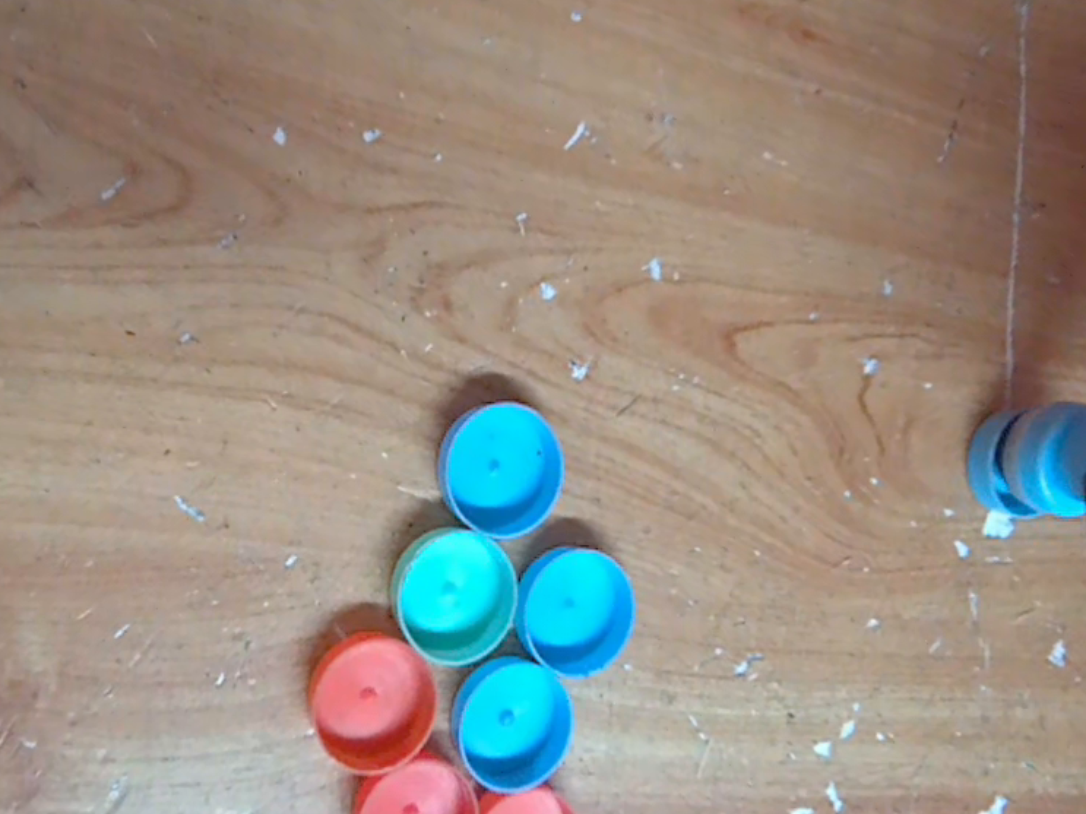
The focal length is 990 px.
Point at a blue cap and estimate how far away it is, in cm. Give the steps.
Location: (572, 589)
Edges: (576, 547), (576, 677)
Apparent span = 677 - 547 = 130 px
Real span ~ 2.8 cm
Distance = focal length * real span / apparent span = 990 * 2.8 / 130 = 21.3 cm
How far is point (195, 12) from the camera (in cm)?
18.5
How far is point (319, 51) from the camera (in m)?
0.193
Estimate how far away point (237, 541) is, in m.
0.197
